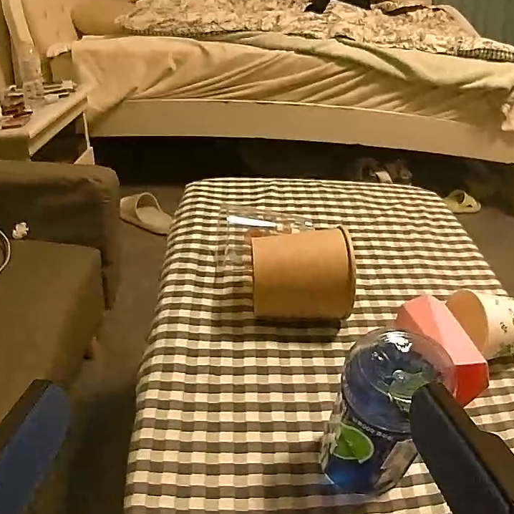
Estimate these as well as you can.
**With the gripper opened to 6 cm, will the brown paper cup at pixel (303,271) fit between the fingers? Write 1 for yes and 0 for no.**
0

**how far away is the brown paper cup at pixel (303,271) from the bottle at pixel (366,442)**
16.7 cm

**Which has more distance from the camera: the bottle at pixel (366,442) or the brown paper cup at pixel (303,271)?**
the brown paper cup

